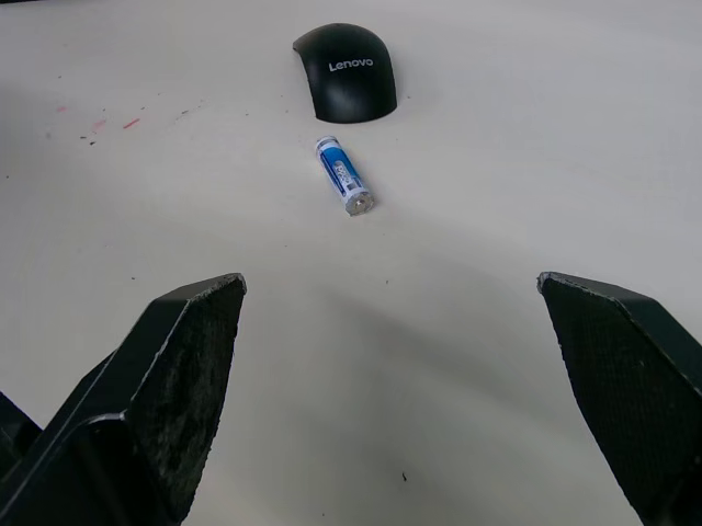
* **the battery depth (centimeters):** 20.6
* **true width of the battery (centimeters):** 1.4
